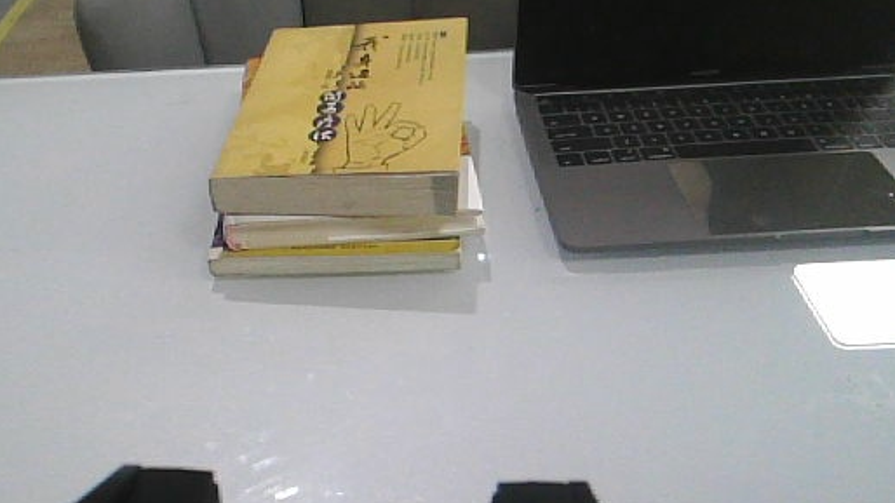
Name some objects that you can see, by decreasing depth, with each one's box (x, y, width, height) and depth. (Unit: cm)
1. yellow book: [209, 17, 258, 199]; 52.8 cm
2. yellow book: [209, 225, 252, 52]; 50.8 cm

